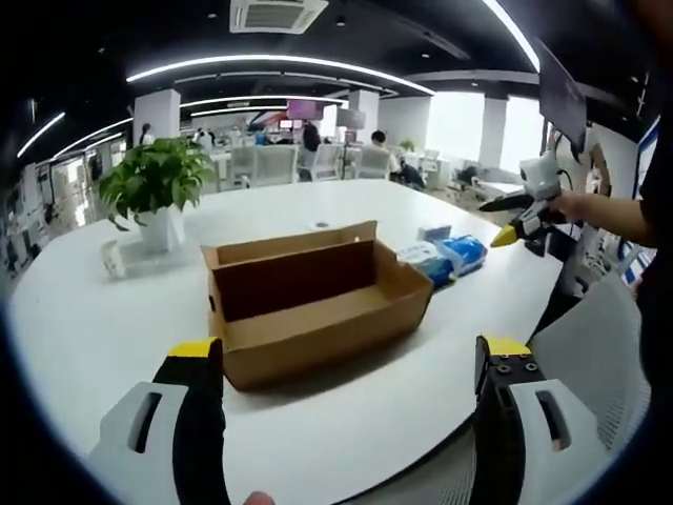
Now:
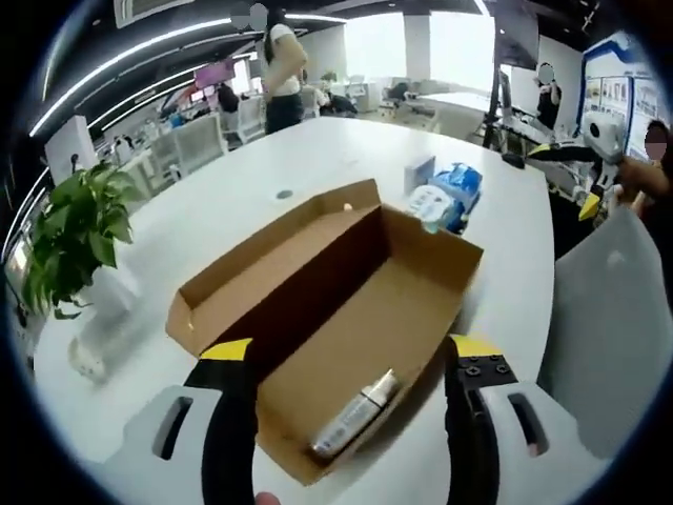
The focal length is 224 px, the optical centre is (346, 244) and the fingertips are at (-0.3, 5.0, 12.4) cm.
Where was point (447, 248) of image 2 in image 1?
[407, 279]
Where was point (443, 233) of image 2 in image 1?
[409, 267]
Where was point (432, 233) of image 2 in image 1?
[401, 266]
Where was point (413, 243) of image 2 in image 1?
[388, 274]
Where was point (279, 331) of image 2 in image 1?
[261, 294]
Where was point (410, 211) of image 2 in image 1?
[399, 253]
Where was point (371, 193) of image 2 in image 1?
[372, 230]
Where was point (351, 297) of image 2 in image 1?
[330, 298]
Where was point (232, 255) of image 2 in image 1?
[263, 243]
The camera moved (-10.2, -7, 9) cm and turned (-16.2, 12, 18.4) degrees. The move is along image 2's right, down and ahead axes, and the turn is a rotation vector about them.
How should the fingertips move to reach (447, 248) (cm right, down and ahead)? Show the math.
Same point in image 1: (407, 279)
Lens distortion: small
With the camera's turn undone = (407, 279) rotated by (16.2, -12, -18.4) degrees = (357, 203)
Parallax in x = 357 - 447 = -90 px
Pixels from centre = 357 - 346 = 11 px
Depth = (focal length · move right - pixels from centre · move ahead) / parallax = (224 · (-10.2) - 11 · 9) / (-90) = (-2284.8 - 99) / (-90) = -2383.8 / (-90) = 26.5 cm
Right of the camera ≈ 12.9 cm
Down from the camera ≈ 0.6 cm
Offset = (right, down, depth) - fingertips = (12.9, 0.6, 26.5) - (-0.3, 5.0, 12.4) = (13.2, -4.4, 14.1) cm
Between the fingers? no
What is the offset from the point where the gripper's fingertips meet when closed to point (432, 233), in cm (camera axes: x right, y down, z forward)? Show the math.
Same point in image 1: (401, 266)
Lens distortion: small
With the camera's turn undone = (401, 266) rotated by (16.2, -12, -18.4) degrees = (348, 192)
Parallax in x = 348 - 432 = -84 px
Pixels from centre = 348 - 346 = 2 px
Depth = (focal length · move right - pixels from centre · move ahead) / parallax = (224 · (-10.2) - 2 · 9) / (-84) = (-2284.8 - 18) / (-84) = -2302.8 / (-84) = 27.4 cm
Right of the camera ≈ 11.2 cm
Down from the camera ≈ -1.5 cm
Offset = (right, down, depth) - fingertips = (11.2, -1.5, 27.4) - (-0.3, 5.0, 12.4) = (11.5, -6.5, 15.0) cm
Between the fingers? no
